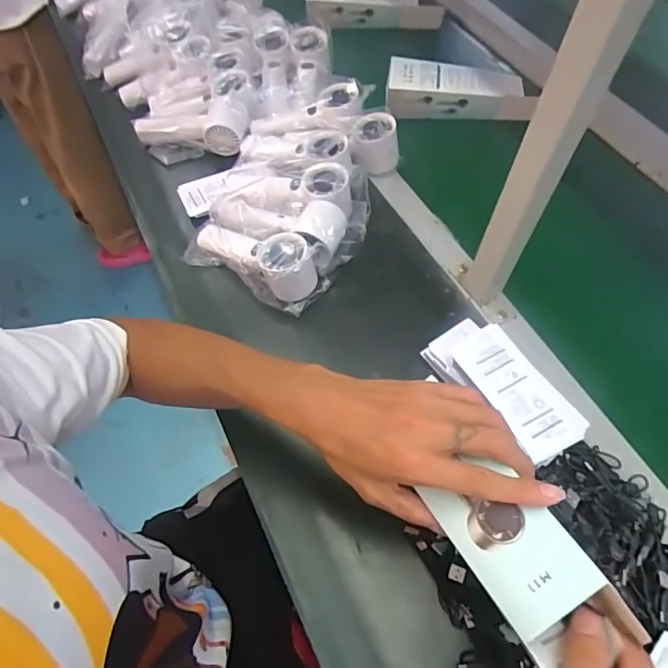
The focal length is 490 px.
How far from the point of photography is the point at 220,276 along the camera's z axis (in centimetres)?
59.5

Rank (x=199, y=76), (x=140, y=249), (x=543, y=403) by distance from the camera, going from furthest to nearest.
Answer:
(x=140, y=249), (x=199, y=76), (x=543, y=403)

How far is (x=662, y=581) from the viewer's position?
0.392m

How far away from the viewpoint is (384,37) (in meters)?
0.919

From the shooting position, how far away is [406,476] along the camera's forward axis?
288mm

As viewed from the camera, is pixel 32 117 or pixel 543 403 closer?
pixel 543 403

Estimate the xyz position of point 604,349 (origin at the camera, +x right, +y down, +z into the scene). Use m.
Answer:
(0.343, 0.020, 0.617)

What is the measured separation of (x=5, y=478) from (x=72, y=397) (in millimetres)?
104

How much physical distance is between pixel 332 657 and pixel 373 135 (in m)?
0.571

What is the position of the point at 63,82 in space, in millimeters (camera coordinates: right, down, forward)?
(-551, -514, 992)

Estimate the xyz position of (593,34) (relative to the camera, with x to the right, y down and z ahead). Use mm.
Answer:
(164, -189, 308)

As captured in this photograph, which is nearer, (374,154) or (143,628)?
(143,628)

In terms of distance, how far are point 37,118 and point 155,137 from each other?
2.363 ft

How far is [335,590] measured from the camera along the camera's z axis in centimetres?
42.5

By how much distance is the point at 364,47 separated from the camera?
927 mm

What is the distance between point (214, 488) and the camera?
67.6 centimetres

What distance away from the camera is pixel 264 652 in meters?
0.619

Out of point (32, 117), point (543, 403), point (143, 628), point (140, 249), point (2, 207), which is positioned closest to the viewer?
point (143, 628)

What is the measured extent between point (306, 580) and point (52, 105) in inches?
45.72

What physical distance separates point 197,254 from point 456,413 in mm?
407

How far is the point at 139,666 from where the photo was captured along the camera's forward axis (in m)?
0.273

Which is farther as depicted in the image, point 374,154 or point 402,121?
point 402,121

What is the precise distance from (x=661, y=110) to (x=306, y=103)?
728 mm
